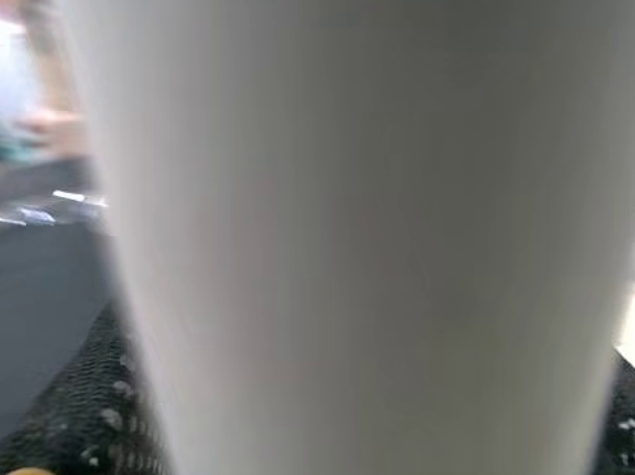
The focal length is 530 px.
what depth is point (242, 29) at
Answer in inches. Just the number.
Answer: 1.7
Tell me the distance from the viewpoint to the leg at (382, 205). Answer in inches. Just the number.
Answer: 1.9
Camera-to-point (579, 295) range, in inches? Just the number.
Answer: 2.2
